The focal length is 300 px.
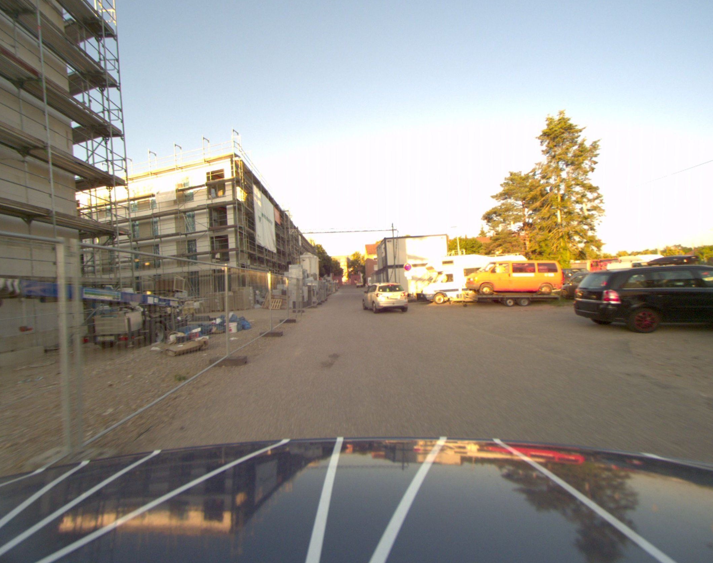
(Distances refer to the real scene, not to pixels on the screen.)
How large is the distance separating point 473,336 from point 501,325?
273cm

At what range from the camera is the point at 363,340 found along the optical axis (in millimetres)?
8812

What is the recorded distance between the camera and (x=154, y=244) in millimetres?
28525

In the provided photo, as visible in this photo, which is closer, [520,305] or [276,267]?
[520,305]

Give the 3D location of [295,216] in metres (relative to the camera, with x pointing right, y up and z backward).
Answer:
(-11.61, 12.11, -56.81)

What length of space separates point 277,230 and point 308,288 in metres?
23.9

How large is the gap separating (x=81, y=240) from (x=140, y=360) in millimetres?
8409

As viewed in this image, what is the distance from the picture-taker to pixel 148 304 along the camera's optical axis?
9730mm

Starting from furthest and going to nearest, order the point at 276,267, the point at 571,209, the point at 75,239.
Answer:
the point at 276,267
the point at 571,209
the point at 75,239

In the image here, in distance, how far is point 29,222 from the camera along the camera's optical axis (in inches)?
334

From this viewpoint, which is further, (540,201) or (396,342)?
(540,201)

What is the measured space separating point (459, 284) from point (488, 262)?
2.16m

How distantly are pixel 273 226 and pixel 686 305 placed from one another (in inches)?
1368

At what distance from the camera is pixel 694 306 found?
756cm

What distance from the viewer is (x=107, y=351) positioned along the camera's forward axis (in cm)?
911

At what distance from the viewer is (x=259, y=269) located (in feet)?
95.7

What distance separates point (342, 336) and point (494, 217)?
45972mm

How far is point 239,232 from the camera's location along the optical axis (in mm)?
27640

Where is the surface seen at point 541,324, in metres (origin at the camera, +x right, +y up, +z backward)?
(6.20, -1.47, -10.64)

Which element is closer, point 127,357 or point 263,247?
point 127,357

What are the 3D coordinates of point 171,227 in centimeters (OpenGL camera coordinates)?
(-1752, 512, -2784)

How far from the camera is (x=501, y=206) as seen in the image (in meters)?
46.3

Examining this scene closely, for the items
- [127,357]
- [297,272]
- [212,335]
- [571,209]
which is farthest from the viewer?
[571,209]
